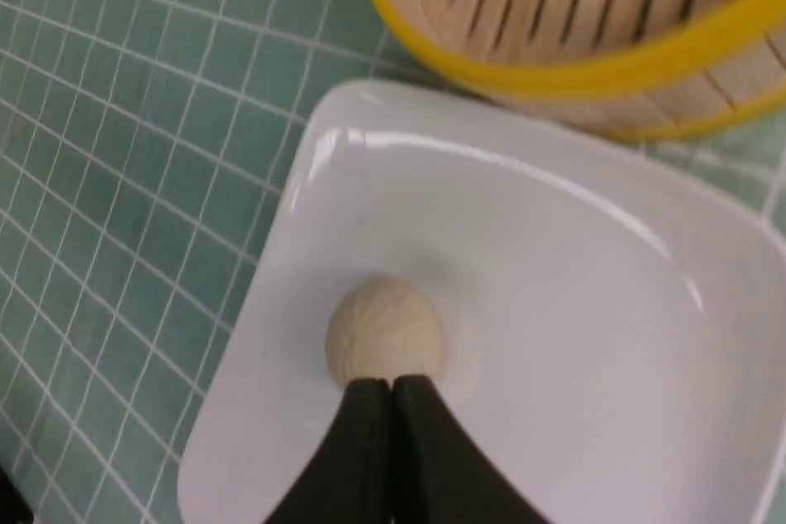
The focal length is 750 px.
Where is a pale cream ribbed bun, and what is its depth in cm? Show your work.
Location: (386, 327)
Edges: (327, 336), (440, 323)
Span in the image = sqrt((440 - 327)^2 + (336 - 323)^2) = 114 px
True span: about 5.0 cm
Depth = focal length * true span / span in the image = 750 * 5.0 / 114 = 32.9 cm
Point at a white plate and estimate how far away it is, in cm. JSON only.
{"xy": [614, 284], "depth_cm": 28.5}
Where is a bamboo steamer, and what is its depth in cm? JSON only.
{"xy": [647, 62], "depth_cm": 23.0}
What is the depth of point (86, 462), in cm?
52.3
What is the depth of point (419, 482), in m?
0.085
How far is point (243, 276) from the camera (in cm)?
44.7
